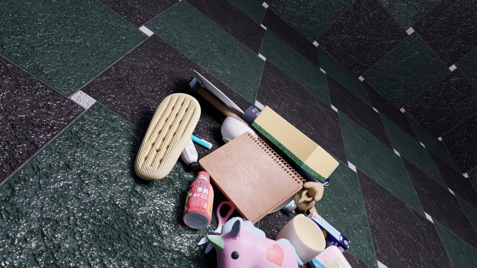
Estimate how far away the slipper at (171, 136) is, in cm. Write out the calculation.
Opposite edges: (186, 94), (147, 180)
Actual size across the view ≈ 22.6 cm
Size in pixels = √((186 - 147)² + (180 - 94)²) = 94 px
Focal length ≈ 340 px
Distance = focal length · actual size / size in pixels = 340 · 22.6 / 94 = 81.7 cm
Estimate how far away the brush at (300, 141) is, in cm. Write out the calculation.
Opposite edges: (258, 114), (331, 173)
Actual size across the view ≈ 28.5 cm
Size in pixels = √((331 - 258)² + (173 - 114)²) = 94 px
Distance = focal length · actual size / size in pixels = 340 · 28.5 / 94 = 103.1 cm
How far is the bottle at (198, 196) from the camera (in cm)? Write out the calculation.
Opposite edges: (203, 171), (195, 229)
Actual size across the view ≈ 13.2 cm
Size in pixels = √((203 - 195)² + (229 - 171)²) = 59 px
Distance = focal length · actual size / size in pixels = 340 · 13.2 / 59 = 76.1 cm
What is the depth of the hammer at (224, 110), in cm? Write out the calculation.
Opposite edges: (189, 77), (269, 146)
Actual size across the view ≈ 32.4 cm
Size in pixels = √((269 - 189)² + (146 - 77)²) = 106 px
Distance = focal length · actual size / size in pixels = 340 · 32.4 / 106 = 103.9 cm
